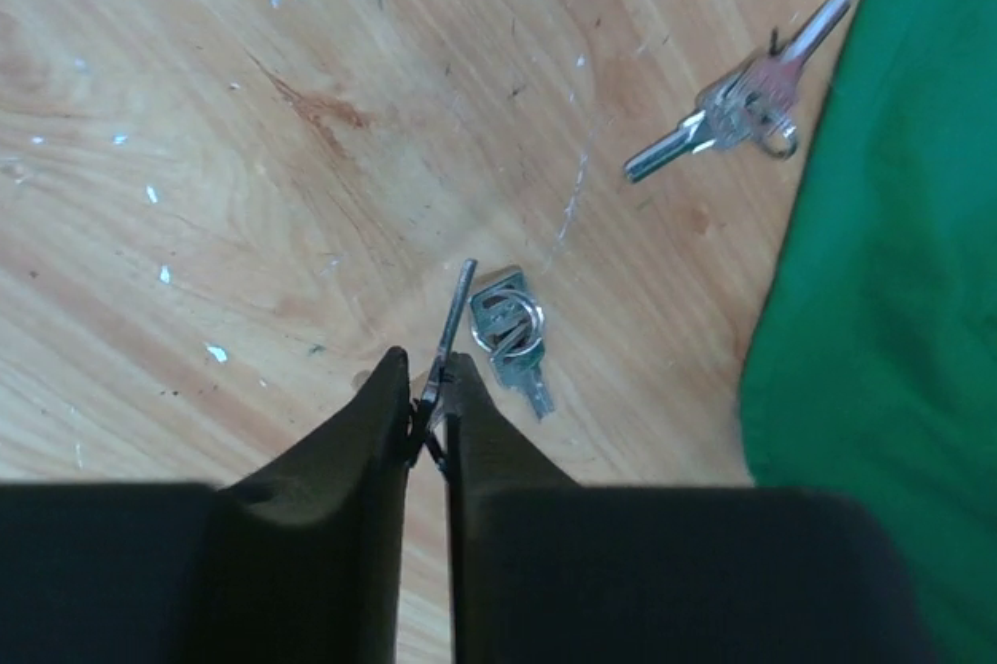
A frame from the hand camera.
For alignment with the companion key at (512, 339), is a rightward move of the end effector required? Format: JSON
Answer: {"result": true}
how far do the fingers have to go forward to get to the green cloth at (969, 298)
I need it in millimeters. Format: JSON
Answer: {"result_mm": 65}
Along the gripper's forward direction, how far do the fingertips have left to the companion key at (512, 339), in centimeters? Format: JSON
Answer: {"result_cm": 4}
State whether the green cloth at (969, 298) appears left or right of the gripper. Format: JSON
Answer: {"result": "right"}
